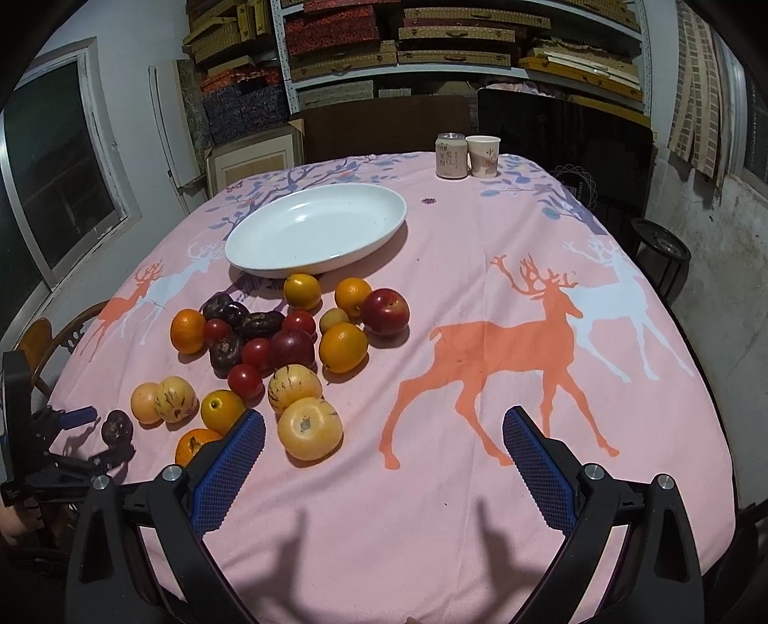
If I'm looking through this camera, how far away is the paper cup at pixel (484,148), in millimetres? Answer: Around 481 mm.
To pick up the plain yellow fruit at pixel (342,349), how wide is it across, in millimetres? Answer: Around 35 mm.
Which has more distance from the camera: the white plate at pixel (316,230) or the plain yellow fruit at pixel (342,349)? Answer: The white plate.
Please determine how far apart the plain yellow fruit at pixel (342,349) and the paper cup at pixel (484,148) are. Give it in millimetres. Answer: Around 503 mm.
